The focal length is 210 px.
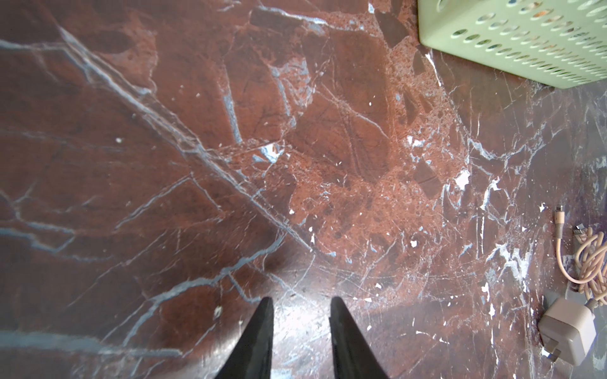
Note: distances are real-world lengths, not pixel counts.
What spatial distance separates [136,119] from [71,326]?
8.0 cm

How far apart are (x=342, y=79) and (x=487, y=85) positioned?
0.565 feet

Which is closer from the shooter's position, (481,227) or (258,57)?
(258,57)

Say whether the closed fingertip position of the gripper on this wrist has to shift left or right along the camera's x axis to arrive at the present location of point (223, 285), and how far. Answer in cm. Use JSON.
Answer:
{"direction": "left", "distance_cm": 3.8}

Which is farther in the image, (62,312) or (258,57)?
(258,57)

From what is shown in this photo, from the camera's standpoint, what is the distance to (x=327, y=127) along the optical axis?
13.1cm

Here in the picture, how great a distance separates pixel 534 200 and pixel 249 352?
334 millimetres

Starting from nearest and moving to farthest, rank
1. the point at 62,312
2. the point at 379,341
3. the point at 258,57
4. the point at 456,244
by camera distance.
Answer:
the point at 62,312
the point at 258,57
the point at 379,341
the point at 456,244

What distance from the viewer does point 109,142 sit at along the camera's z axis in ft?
0.288

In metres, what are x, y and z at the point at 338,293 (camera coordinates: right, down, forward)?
(0.022, 0.061, 0.132)

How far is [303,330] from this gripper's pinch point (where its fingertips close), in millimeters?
37

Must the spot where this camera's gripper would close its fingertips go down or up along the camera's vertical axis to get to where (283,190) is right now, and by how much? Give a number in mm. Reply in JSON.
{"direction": "up", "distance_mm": 50}

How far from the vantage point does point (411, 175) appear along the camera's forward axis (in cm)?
16.0

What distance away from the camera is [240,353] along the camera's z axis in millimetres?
65

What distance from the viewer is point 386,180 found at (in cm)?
15.0

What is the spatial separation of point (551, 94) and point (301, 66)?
34.8 cm

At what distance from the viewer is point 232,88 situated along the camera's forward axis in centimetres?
10.8

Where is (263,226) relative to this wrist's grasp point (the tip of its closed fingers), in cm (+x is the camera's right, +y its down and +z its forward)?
(-2.0, -3.2, 1.9)

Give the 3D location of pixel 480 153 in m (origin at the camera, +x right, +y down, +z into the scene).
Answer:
(0.167, -0.031, 0.199)

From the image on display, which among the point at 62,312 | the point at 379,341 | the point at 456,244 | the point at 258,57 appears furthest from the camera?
the point at 456,244

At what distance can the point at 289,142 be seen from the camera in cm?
12.0

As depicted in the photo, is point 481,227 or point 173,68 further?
point 481,227

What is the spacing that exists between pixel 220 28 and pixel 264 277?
121 mm

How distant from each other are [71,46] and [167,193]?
0.063 metres

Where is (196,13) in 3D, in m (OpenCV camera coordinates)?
(-0.051, -0.079, 0.102)

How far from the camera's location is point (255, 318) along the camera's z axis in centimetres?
8.0

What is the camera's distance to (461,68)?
7.42 inches
